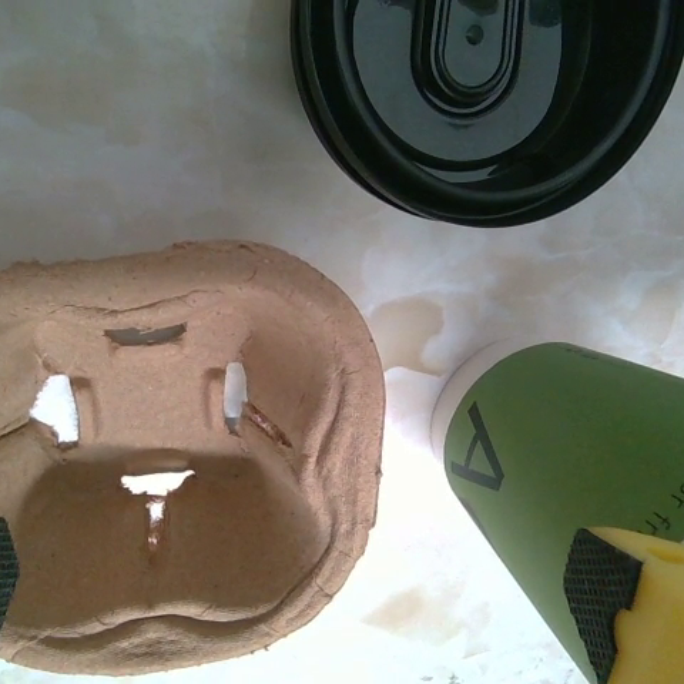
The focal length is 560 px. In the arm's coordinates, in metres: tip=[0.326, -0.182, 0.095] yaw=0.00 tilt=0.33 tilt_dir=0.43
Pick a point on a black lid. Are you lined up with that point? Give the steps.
Black lid: at (475, 113)
Where the gripper would land: (215, 386)
Offset right in the picture ~ 0.066 m
Offset up in the picture ~ 0.074 m
Picture right, in the arm's axes = (cos(yaw), sin(yaw)) = (cos(0.00), sin(0.00)) = (1.000, 0.000)
Picture up, in the arm's axes = (-sin(yaw), cos(yaw)) = (0.000, 1.000)
Move = offset right * picture right + offset up * picture up = 0.066 * (1.000, 0.000) + 0.074 * (0.000, 1.000) = (0.066, 0.074) m
New position = tip + move = (0.326, -0.182) + (0.066, 0.074) = (0.392, -0.108) m
Length of the move = sqrt(0.066**2 + 0.074**2) = 0.099 m
Lined up (within 0.02 m)? 0.099 >= 0.02, so no
